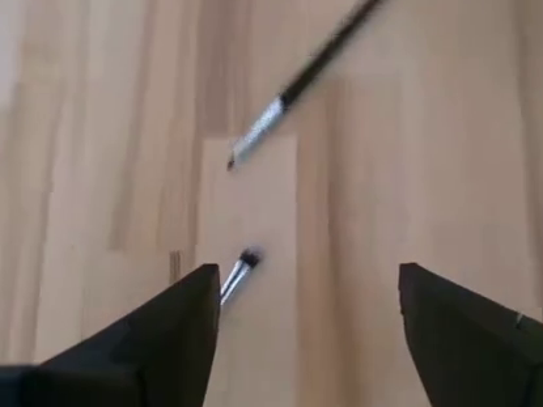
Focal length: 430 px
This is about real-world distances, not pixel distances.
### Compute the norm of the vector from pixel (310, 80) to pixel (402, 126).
1.8 in

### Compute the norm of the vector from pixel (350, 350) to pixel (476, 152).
3.8 in

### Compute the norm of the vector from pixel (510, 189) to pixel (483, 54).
2.4 in

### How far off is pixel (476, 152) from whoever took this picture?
6.9 in

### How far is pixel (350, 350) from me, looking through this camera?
6.6 in

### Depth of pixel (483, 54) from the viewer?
7.2 in

